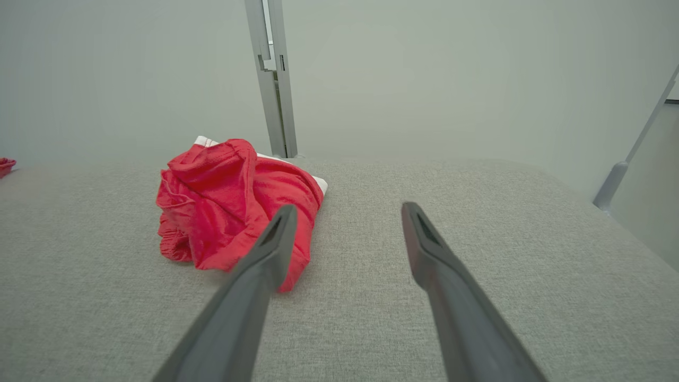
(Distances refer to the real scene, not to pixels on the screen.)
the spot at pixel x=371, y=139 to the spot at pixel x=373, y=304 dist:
58.4 cm
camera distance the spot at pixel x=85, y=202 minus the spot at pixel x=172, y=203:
10.5 cm
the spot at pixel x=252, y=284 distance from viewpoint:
7.2 cm
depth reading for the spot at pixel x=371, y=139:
74.2 cm
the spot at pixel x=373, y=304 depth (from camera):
21.3 cm
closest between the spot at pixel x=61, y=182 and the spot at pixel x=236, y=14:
The spot at pixel x=61, y=182
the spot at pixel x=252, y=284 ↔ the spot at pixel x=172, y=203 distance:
20.3 cm
